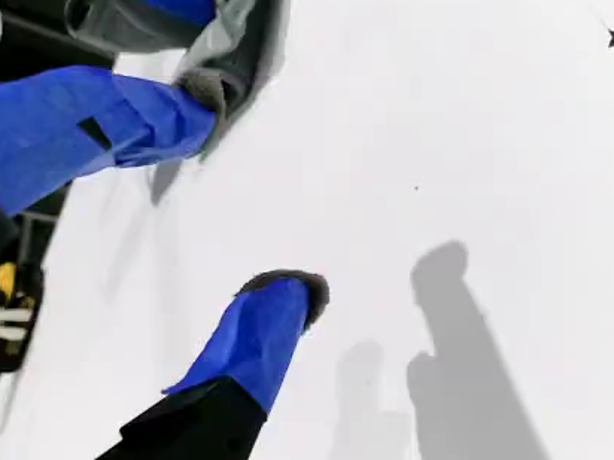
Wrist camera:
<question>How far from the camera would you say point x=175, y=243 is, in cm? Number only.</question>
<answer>32.2</answer>
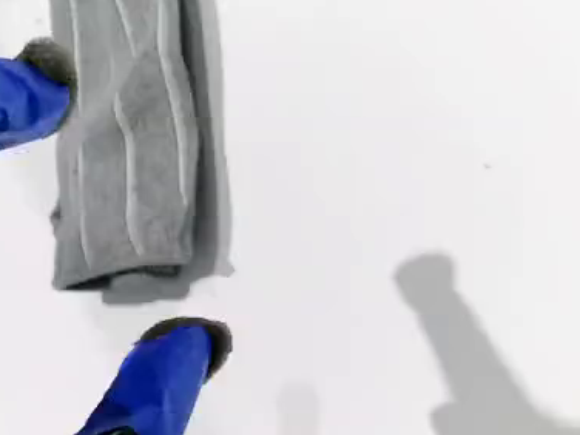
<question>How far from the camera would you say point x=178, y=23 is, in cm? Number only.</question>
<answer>27.2</answer>
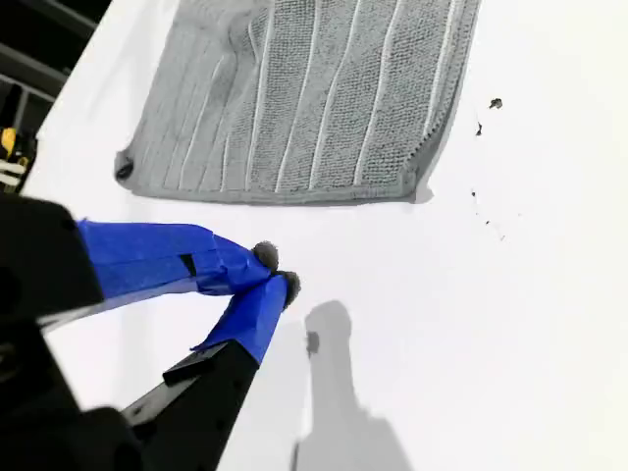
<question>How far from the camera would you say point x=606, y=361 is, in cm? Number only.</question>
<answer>8.9</answer>
